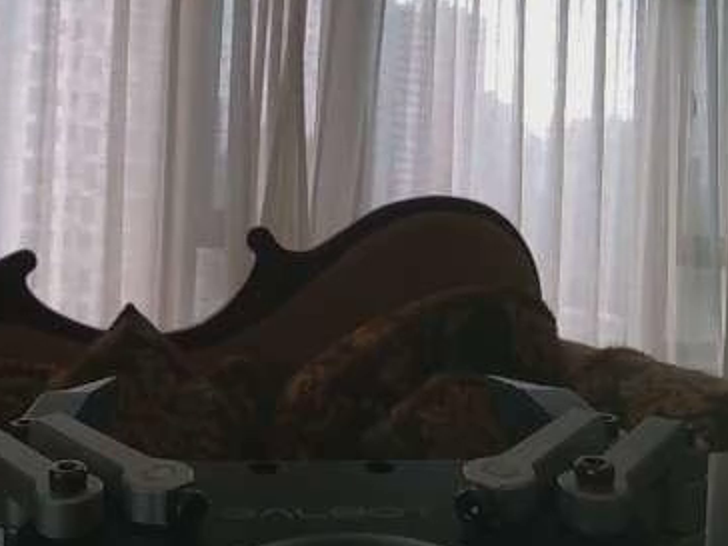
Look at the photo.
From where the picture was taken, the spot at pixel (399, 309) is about 6.3 feet away.
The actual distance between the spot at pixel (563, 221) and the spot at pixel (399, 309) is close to 4.1 feet.
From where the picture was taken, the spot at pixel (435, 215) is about 6.7 feet away.
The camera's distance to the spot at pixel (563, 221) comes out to 9.7 feet.
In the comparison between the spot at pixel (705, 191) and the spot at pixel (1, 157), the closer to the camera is the spot at pixel (1, 157).
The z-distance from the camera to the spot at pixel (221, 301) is 8.0 feet.
